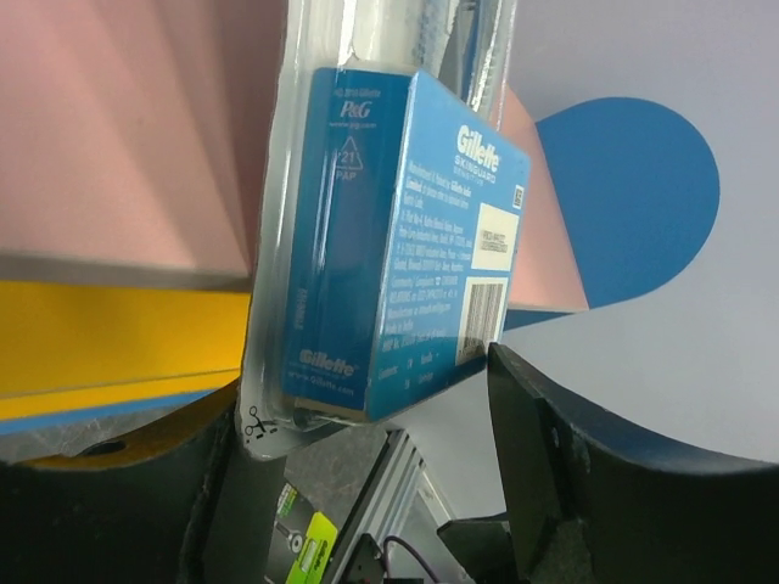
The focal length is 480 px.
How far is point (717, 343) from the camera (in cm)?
60.7
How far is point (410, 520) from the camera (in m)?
0.818
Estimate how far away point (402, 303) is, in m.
0.094
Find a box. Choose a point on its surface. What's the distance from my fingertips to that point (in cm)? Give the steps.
Where the fingertips would meet: at (391, 353), depth ≈ 14.9 cm
Box: at (412, 189), depth ≈ 8.9 cm
Ahead = object depth − fingertip depth = 8.9 − 14.9 = -6.0 cm
Right of the fingertips ≈ 0.5 cm
Down from the fingertips ≈ -3.8 cm
Distance = √(ahead² + right² + down²) = √((-6.0)² + 0.5² + (-3.8)²) = 7.1 cm
